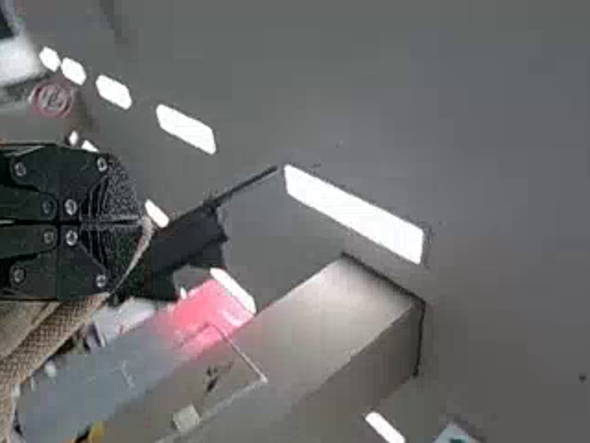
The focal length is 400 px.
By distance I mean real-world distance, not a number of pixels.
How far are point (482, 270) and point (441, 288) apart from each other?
0.35 m

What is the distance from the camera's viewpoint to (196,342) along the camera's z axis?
100.70 inches

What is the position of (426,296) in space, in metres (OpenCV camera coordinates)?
(0.845, 0.481, 2.622)

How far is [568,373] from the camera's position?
6.751ft

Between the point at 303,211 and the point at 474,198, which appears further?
the point at 303,211

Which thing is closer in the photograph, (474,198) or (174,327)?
(474,198)

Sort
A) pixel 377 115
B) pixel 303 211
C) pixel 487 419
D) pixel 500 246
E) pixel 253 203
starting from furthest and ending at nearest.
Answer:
1. pixel 253 203
2. pixel 303 211
3. pixel 487 419
4. pixel 377 115
5. pixel 500 246

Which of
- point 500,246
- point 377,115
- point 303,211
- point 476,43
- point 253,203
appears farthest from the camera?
point 253,203

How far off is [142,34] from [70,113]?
142.03 inches

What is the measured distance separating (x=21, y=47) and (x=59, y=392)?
8168 mm

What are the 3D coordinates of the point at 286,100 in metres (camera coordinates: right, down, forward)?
(-0.064, -0.881, 2.915)

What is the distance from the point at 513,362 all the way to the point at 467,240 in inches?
30.02

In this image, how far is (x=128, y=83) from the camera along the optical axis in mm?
5323

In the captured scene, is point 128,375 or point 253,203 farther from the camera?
point 253,203

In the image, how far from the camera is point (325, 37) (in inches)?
94.37

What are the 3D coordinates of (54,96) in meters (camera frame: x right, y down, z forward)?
(-4.228, -2.187, 6.768)

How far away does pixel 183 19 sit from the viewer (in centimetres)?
351.8

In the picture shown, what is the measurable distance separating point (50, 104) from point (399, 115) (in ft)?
22.37

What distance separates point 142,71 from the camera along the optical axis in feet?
15.56

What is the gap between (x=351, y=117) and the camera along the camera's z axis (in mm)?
2494

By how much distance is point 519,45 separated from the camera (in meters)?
1.62

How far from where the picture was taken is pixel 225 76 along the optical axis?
3.41m

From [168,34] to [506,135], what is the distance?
3308mm
